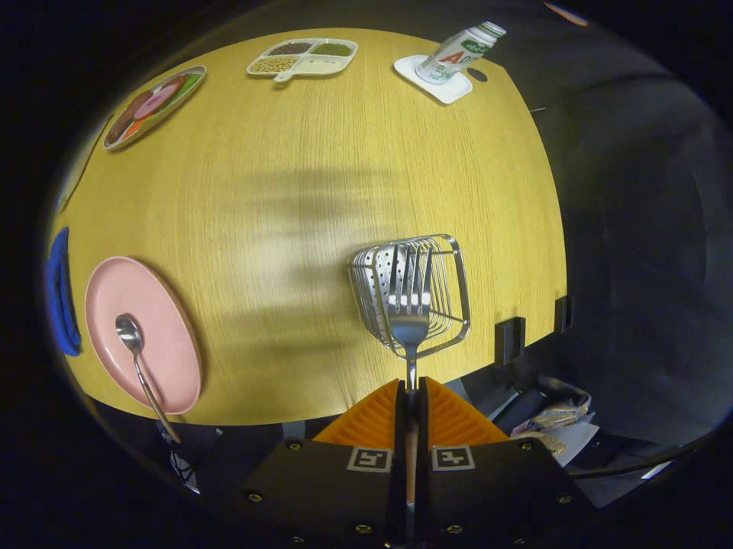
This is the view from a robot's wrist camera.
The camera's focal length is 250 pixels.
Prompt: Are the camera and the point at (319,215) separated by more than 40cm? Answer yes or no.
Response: No.

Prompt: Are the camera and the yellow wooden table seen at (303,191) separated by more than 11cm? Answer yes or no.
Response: Yes.

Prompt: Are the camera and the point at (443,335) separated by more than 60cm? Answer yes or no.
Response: No.

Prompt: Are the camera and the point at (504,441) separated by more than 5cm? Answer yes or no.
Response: Yes.

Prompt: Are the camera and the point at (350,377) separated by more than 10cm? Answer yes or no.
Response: Yes.

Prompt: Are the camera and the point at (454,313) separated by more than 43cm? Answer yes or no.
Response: No.

